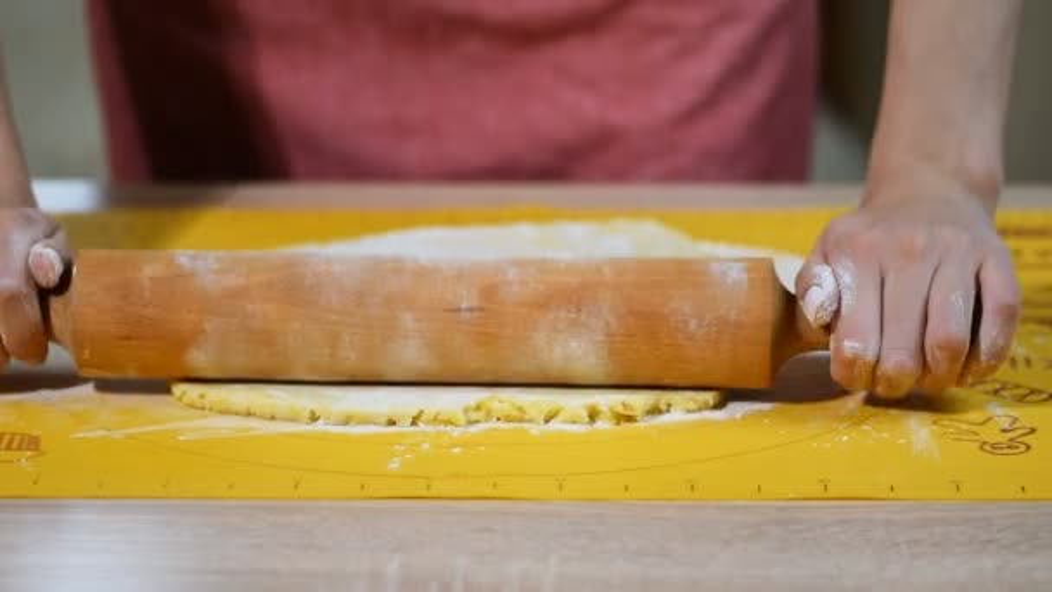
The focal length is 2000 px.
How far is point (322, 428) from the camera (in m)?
0.680
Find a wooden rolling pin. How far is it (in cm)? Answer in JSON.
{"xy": [428, 321], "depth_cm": 69.4}
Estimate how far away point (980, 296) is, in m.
0.667
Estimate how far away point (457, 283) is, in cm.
69.6
